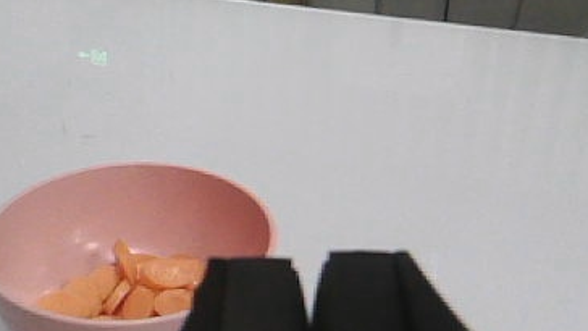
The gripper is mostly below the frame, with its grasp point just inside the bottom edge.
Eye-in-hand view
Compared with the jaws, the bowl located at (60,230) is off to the left.
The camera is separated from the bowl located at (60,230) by 16.5 inches.
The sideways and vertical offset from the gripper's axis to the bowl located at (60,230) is 5.0 inches left and 5.6 inches down.
